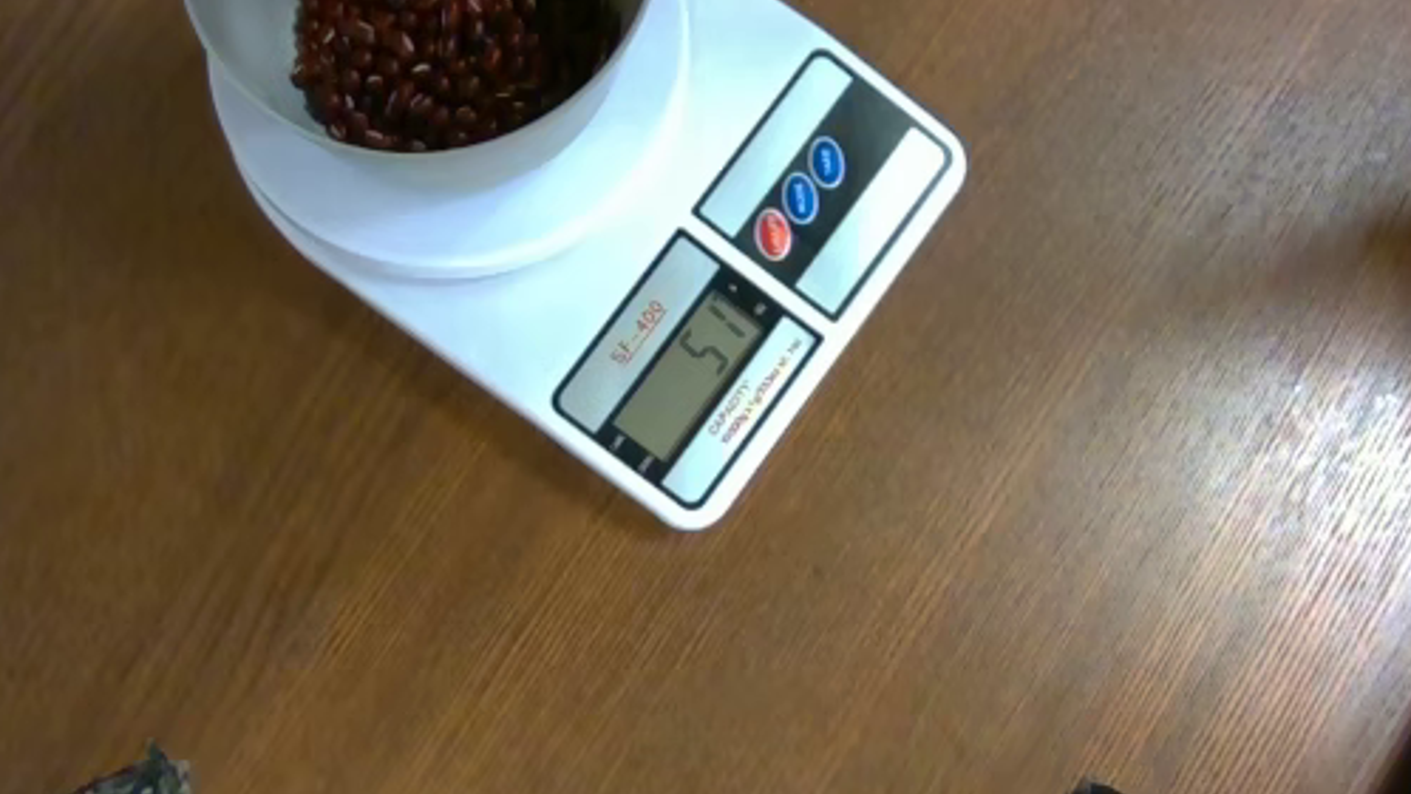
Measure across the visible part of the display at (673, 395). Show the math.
Real span ≈ 5.1 cm
Opposite edges: (639, 442), (738, 311)
Span in pixels = √((738 - 639)² + (442 - 311)²) = 164 px
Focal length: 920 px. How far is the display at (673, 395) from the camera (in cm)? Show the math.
Depth = focal length × real span / span in pixels = 920 × 5.1 / 164 = 28.6 cm
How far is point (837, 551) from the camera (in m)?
0.293
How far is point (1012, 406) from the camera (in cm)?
29.8
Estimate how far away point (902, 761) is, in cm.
28.6
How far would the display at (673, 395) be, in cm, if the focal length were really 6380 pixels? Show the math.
Depth = focal length × real span / span in pixels = 6380 × 5.1 / 164 = 198.4 cm
